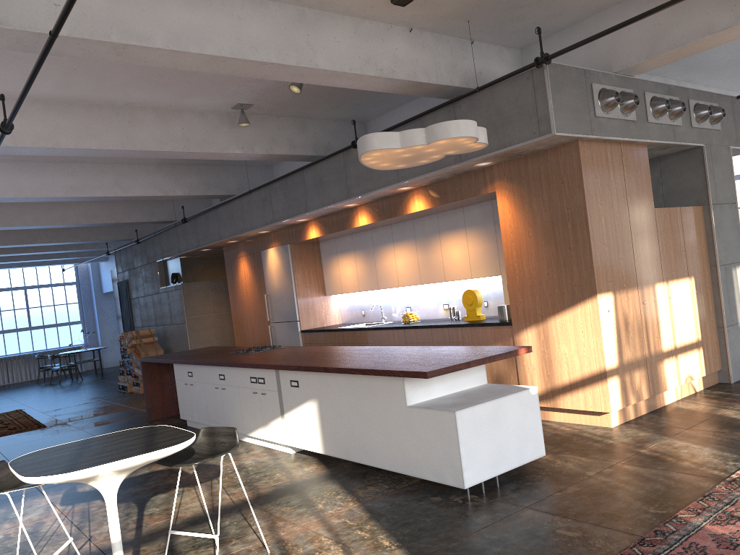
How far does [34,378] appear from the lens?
20.2m

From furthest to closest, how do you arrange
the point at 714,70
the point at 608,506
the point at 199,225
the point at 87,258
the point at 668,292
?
the point at 87,258 > the point at 199,225 > the point at 714,70 > the point at 668,292 > the point at 608,506

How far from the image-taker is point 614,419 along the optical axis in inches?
239

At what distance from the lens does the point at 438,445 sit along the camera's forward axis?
4666 millimetres

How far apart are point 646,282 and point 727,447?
195 centimetres

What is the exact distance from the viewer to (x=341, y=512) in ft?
15.3

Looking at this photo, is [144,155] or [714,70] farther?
[714,70]

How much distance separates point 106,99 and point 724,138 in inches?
277

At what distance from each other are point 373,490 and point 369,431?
1.61ft

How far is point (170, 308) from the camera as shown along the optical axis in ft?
44.1

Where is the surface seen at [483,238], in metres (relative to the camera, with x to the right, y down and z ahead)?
(1.04, -0.63, 7.71)

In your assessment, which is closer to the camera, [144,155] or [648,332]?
[648,332]

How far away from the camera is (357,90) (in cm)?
772

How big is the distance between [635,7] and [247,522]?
5.58 meters

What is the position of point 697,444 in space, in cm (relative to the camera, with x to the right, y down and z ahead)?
(244, 124, 520)

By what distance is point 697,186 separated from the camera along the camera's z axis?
7324 millimetres

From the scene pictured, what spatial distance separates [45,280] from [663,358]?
66.5 ft

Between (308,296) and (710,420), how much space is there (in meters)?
6.35

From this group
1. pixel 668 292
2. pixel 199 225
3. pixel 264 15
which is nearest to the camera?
pixel 264 15

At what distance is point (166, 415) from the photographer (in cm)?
984

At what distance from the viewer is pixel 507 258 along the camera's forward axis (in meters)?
6.72

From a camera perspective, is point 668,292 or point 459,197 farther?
point 459,197

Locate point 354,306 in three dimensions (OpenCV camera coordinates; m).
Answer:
(-0.70, 0.24, 10.40)
